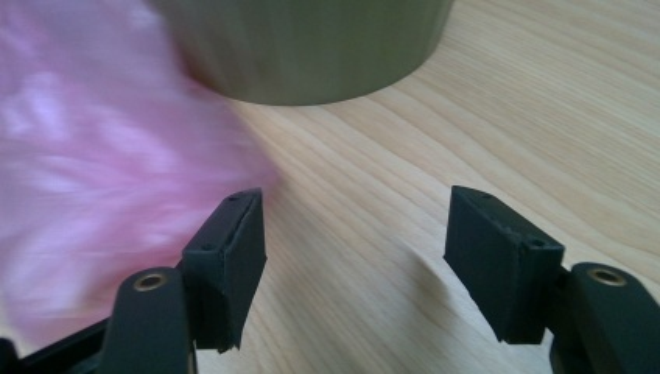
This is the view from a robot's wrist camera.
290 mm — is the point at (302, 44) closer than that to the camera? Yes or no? Yes
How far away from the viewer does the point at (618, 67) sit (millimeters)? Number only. 166
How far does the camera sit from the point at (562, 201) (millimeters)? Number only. 127
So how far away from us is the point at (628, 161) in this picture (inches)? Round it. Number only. 5
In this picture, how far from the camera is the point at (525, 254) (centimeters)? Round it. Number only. 7
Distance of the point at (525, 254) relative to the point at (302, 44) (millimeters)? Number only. 104
